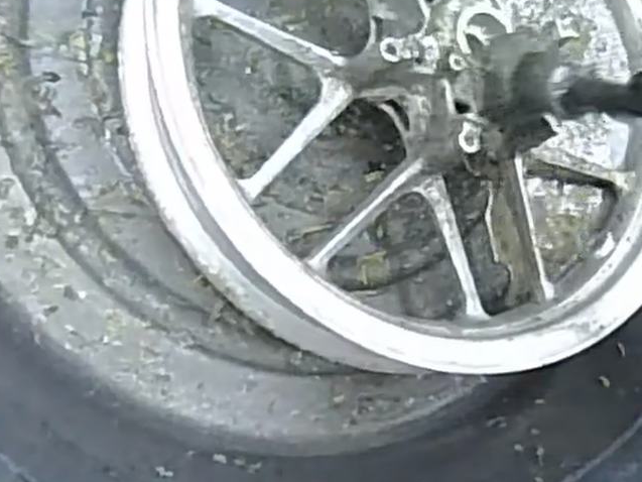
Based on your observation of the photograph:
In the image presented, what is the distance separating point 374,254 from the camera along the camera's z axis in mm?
528

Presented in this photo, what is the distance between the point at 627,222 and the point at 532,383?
0.129m

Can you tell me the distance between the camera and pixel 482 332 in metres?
0.470

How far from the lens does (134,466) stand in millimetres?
376

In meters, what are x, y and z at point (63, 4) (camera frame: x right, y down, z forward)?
(-0.146, -0.137, 0.478)

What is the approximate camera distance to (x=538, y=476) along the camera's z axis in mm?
450

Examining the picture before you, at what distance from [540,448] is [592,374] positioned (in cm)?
7.6

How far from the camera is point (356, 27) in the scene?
0.555 m

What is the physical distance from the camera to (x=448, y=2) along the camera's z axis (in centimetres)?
47.4

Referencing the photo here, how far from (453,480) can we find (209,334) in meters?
0.162

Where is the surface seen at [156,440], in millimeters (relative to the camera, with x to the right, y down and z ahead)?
(-82, 100, 440)

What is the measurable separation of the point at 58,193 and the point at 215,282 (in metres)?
0.098

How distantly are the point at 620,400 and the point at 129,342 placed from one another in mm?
294

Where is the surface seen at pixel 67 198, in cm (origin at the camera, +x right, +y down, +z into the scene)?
(-13.6, -2.5, 46.4)

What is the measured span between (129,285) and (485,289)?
0.772ft

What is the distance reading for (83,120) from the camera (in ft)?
1.553

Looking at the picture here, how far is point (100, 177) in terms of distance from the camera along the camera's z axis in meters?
0.474

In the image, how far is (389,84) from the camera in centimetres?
48.4
